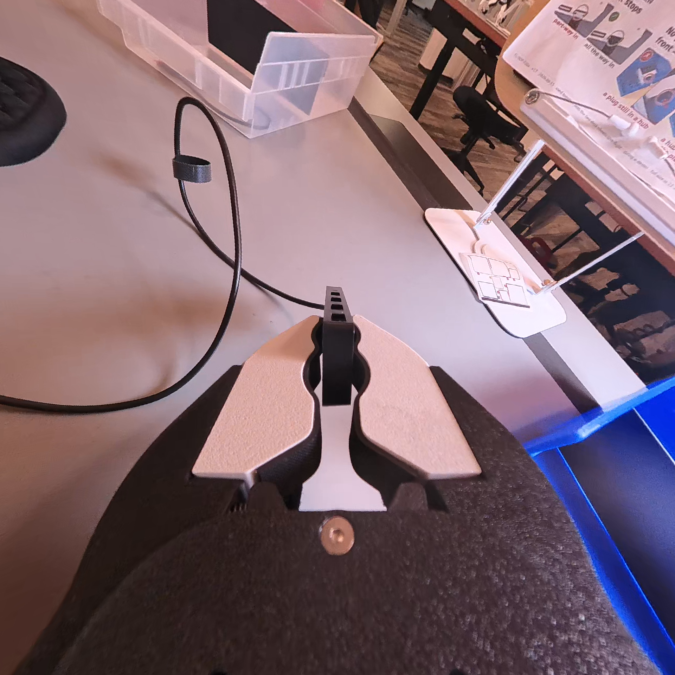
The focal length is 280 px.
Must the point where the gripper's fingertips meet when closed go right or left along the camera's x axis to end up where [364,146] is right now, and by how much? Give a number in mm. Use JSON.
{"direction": "right", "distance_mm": 43}

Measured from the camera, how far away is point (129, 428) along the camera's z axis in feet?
0.522

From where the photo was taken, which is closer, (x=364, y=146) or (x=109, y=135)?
(x=109, y=135)

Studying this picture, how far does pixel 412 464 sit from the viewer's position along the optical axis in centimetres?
6.5

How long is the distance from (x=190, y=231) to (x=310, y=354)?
20.7cm

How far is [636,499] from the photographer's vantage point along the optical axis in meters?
0.225

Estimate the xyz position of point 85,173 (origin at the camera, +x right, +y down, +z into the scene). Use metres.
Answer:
(-0.206, -0.133, 0.231)

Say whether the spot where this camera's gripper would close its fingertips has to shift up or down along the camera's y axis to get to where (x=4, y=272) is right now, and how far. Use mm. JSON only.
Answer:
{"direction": "up", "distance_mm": 32}

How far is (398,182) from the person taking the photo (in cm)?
43.5

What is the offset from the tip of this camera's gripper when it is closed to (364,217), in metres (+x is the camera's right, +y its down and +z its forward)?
(0.033, -0.141, 0.209)

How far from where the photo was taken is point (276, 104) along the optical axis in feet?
1.108

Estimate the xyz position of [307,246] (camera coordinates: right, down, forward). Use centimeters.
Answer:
(-3.1, -9.2, 28.7)

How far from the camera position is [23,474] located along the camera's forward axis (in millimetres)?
135

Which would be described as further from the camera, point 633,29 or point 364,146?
point 364,146

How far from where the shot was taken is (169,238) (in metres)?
0.231

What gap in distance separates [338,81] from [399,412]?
1.717ft

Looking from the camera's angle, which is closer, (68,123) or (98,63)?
(68,123)

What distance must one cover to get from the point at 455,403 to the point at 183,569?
0.071m

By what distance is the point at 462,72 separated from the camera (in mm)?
4237

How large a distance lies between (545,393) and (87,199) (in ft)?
1.535

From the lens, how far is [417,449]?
0.225 feet

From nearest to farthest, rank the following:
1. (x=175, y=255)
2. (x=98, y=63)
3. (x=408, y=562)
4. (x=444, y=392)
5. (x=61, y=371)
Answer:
1. (x=408, y=562)
2. (x=444, y=392)
3. (x=61, y=371)
4. (x=175, y=255)
5. (x=98, y=63)

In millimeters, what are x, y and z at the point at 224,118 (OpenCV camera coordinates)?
(-135, -262, 338)

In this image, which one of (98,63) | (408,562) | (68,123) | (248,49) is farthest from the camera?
(248,49)

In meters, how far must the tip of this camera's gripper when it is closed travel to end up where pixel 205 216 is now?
0.193

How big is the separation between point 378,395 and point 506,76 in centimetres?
40.6
